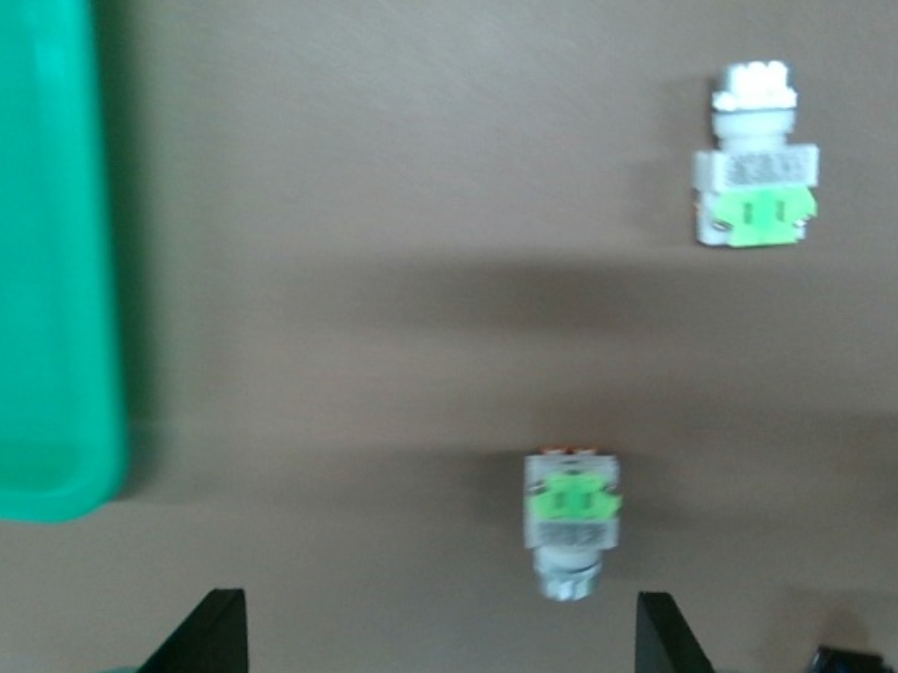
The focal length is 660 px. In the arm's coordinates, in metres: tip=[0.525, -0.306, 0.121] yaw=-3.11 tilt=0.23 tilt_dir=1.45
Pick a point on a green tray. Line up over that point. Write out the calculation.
Green tray: pixel (11, 280)
Spot straight below the gripper: (471, 405)
Gap right in the image ≈ -0.194 m
Gap up in the image ≈ 0.058 m
Image right, in the arm's axes = (cos(yaw), sin(yaw)) = (cos(-3.11), sin(-3.11)) = (-1.000, -0.032)
Image up, in the arm's axes = (-sin(yaw), cos(yaw)) = (0.032, -1.000)
Move = gap right × image right + gap up × image up = -0.194 × (-1.000, -0.032) + 0.058 × (0.032, -1.000) = (0.196, -0.052) m
New position = tip + move = (0.525, -0.306) + (0.196, -0.052) = (0.721, -0.358) m
Distance to move = √(0.196² + (-0.052)²) = 0.203 m
Lined up already (within 0.02 m)? 0.203 ≥ 0.02, so no
